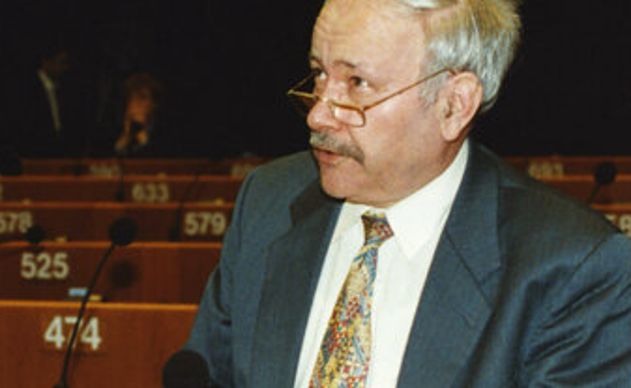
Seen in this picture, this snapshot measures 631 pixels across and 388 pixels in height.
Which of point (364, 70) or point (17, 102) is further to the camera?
point (17, 102)

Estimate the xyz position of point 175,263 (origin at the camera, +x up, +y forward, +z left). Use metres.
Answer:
(-0.29, 6.08, 0.58)

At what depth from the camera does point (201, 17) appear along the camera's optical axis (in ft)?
50.3

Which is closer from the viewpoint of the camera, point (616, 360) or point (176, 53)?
point (616, 360)

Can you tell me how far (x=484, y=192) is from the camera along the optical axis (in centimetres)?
177

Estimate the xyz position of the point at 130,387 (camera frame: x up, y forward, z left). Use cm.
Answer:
(-62, 472, 60)

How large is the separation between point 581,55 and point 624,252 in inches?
527

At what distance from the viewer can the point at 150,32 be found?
1530cm

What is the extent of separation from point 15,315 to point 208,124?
1086 centimetres

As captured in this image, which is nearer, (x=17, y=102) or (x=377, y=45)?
(x=377, y=45)

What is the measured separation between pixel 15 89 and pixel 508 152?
5.03 m

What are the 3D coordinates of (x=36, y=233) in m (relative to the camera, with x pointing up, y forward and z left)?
(-0.14, 5.36, 1.02)

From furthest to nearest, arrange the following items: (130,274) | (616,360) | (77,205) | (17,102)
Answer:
1. (17,102)
2. (77,205)
3. (130,274)
4. (616,360)

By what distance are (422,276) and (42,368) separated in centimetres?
323

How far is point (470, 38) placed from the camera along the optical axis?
5.68 ft

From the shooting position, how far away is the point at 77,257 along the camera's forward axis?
631 centimetres

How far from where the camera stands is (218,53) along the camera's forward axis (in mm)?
15417

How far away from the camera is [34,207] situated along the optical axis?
768cm

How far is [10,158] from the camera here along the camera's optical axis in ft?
33.9

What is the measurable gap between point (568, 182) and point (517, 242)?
7.25 metres

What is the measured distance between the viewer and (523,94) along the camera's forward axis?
1491 cm

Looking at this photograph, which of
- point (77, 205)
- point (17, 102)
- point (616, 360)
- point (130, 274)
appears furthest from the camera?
point (17, 102)

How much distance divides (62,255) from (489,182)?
476 cm
